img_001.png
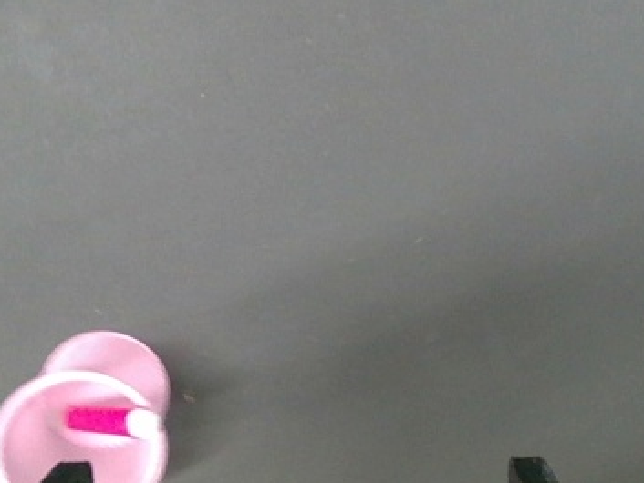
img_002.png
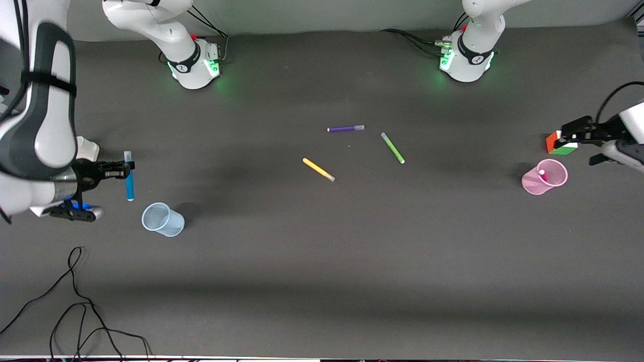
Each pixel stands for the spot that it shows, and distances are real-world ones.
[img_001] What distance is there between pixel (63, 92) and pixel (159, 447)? 229 mm.
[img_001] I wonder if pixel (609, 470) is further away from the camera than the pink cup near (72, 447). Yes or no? Yes.
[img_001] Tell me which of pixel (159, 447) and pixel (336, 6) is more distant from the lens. Pixel (336, 6).
